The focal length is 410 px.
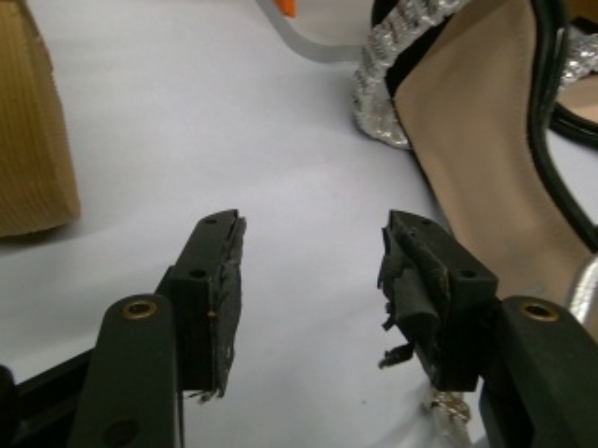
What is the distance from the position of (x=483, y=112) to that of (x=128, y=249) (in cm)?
16.0

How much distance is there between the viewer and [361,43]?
0.259 metres

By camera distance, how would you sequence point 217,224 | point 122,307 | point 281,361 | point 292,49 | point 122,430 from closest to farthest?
point 122,430, point 122,307, point 217,224, point 281,361, point 292,49

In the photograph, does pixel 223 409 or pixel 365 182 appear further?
pixel 365 182

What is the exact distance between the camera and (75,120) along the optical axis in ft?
0.584

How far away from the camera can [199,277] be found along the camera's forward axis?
0.076 meters

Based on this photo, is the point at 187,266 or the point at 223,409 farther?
the point at 223,409

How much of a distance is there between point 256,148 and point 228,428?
125mm

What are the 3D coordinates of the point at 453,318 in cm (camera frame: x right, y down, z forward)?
(2.9, 1.8, 7.7)

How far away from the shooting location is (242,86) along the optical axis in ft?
0.729

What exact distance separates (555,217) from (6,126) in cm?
17.1

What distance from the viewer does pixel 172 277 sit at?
0.239 feet

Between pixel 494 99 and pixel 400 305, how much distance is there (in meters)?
0.132

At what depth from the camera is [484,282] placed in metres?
0.075

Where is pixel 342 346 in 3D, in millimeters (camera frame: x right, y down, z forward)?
(16, 47, 155)

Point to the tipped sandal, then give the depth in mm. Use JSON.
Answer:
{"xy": [466, 157], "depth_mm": 188}

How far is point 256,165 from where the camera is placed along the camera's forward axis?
0.634ft

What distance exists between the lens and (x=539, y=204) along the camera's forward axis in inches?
6.11
